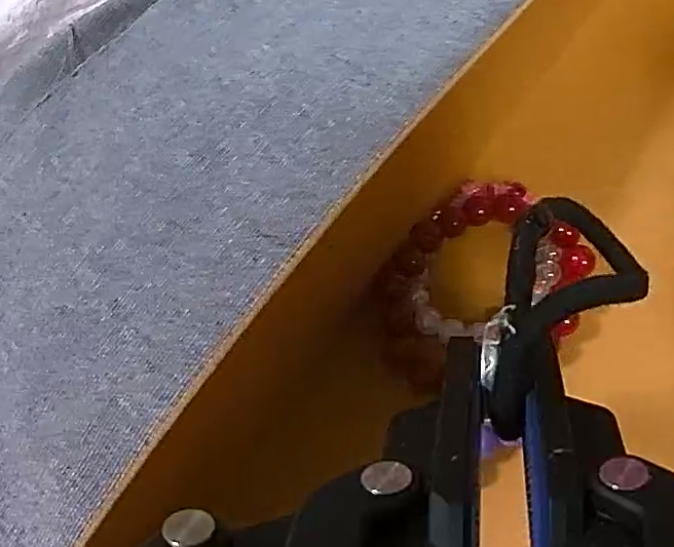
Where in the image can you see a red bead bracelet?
[417,267]

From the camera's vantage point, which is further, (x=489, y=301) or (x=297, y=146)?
(x=297, y=146)

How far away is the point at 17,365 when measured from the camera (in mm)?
193

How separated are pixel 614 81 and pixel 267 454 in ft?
0.595

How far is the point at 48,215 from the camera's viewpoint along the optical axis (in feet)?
0.701

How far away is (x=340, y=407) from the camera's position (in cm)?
17.0

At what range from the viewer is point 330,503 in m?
0.070

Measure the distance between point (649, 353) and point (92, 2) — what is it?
268 millimetres

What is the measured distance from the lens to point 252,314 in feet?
0.403

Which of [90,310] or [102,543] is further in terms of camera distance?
[90,310]

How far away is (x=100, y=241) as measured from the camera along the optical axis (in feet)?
0.680

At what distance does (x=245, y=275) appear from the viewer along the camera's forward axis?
197 millimetres

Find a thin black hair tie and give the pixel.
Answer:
[520, 278]

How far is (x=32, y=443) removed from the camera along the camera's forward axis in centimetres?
18.2

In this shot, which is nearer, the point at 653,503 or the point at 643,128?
the point at 653,503

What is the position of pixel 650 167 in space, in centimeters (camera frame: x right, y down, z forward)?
(10.8, -3.6, 19.7)

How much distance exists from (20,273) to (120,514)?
0.124 m

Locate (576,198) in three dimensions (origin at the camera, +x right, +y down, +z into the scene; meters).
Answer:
(0.078, -0.024, 0.194)

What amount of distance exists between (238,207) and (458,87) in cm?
8.9
